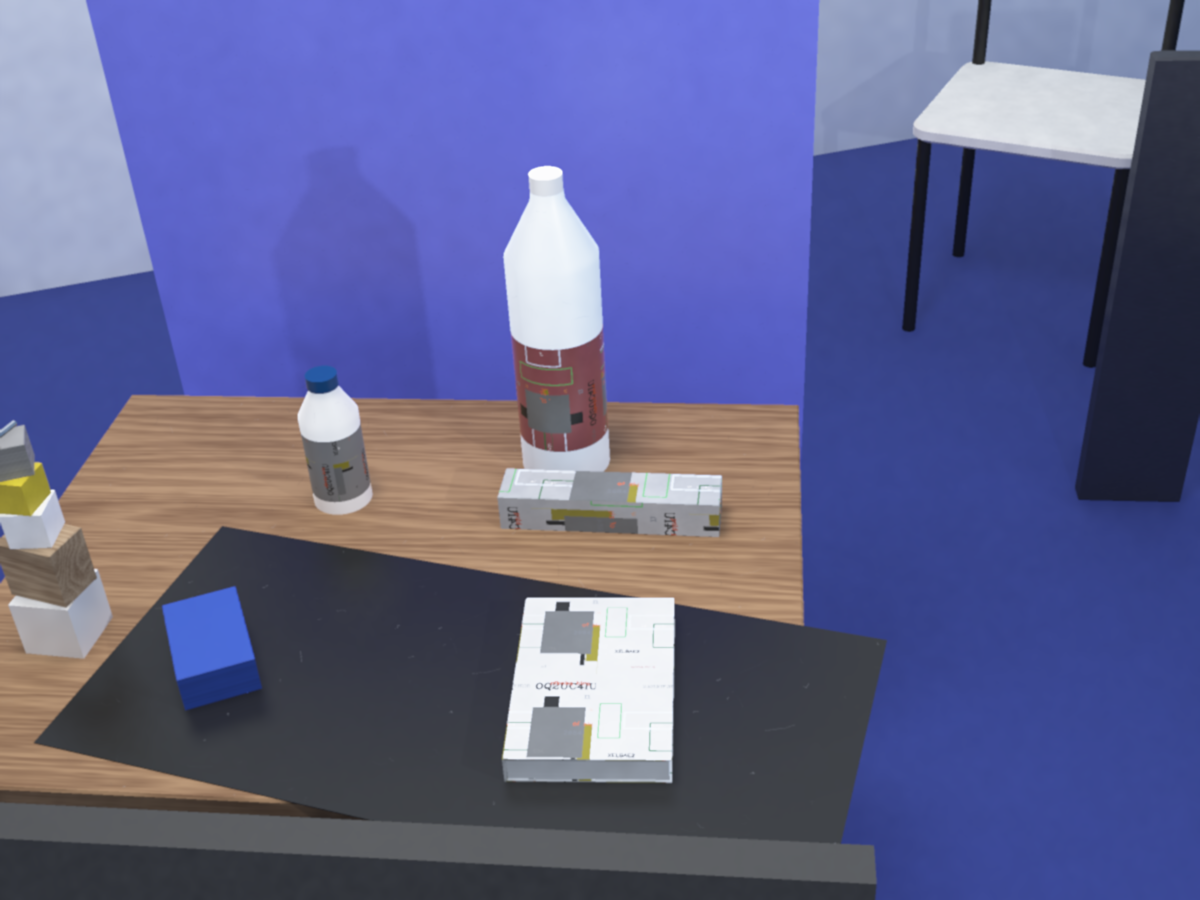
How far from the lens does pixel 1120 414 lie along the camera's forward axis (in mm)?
2413

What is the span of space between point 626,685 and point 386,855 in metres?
0.537

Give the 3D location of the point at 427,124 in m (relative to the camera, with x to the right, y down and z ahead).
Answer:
(-0.185, -0.350, 1.524)

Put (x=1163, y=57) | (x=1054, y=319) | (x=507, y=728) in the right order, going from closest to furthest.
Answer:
(x=507, y=728) < (x=1163, y=57) < (x=1054, y=319)

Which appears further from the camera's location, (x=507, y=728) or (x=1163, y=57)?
(x=1163, y=57)

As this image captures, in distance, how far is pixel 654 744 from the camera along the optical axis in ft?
3.527

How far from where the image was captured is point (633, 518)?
52.04 inches

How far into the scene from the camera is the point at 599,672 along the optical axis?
3.750 feet

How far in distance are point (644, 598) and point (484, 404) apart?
39.8cm

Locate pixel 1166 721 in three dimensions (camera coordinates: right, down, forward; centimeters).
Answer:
(82.9, 39.7, 207.6)

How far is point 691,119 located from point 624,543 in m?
0.472

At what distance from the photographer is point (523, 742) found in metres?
1.083

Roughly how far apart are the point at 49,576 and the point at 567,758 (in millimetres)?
465

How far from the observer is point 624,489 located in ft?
4.355

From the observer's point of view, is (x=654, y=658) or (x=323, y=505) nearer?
(x=654, y=658)

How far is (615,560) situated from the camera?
1302 mm

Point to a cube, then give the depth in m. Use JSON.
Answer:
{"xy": [62, 623], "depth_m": 1.204}

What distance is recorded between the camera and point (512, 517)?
1.339m
